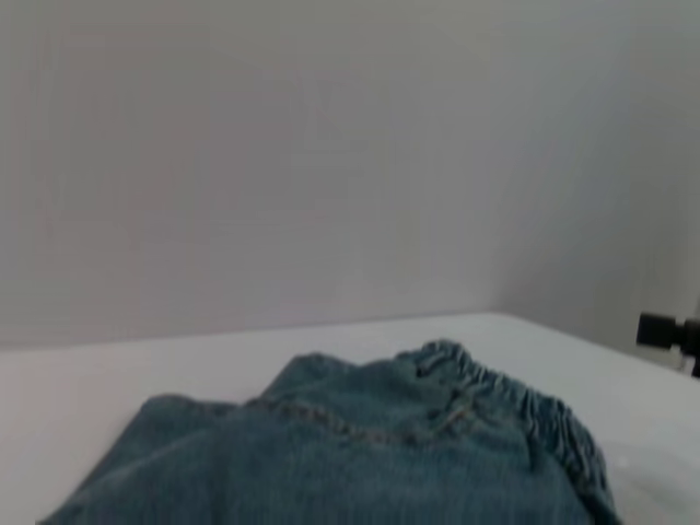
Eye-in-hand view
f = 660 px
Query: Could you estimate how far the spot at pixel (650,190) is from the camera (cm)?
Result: 91.0 cm
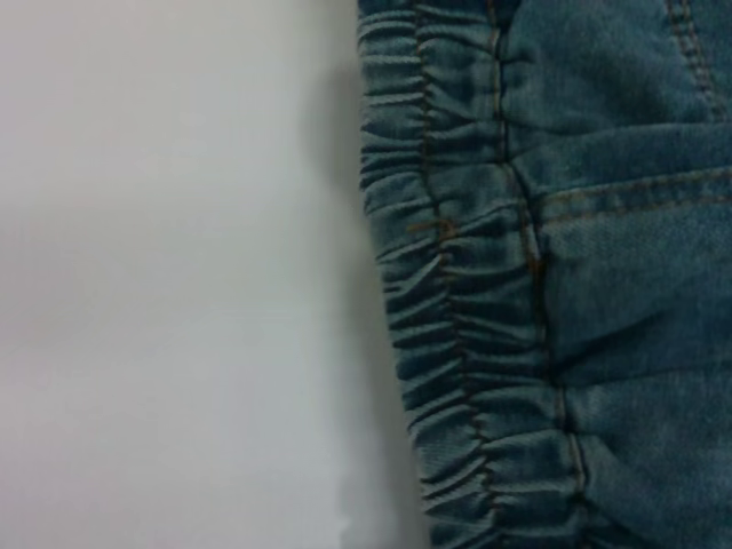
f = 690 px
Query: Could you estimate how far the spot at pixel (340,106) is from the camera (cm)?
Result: 20.4 cm
